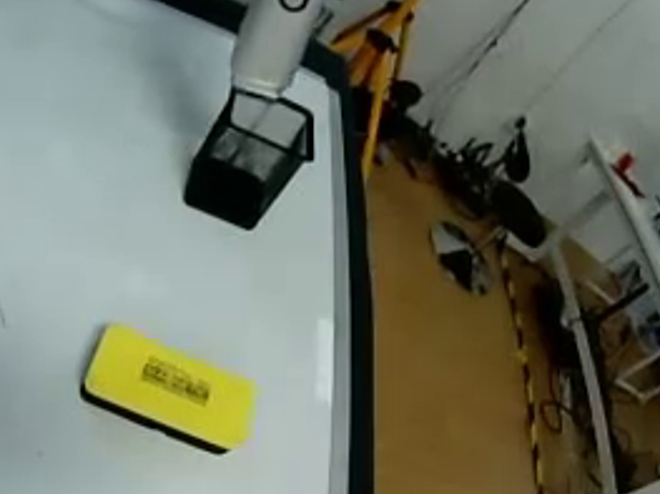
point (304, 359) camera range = 42.2 cm.
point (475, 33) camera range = 243.9 cm.
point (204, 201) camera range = 45.4 cm.
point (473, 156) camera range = 289.8 cm.
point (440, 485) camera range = 147.7 cm.
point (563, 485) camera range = 184.1 cm.
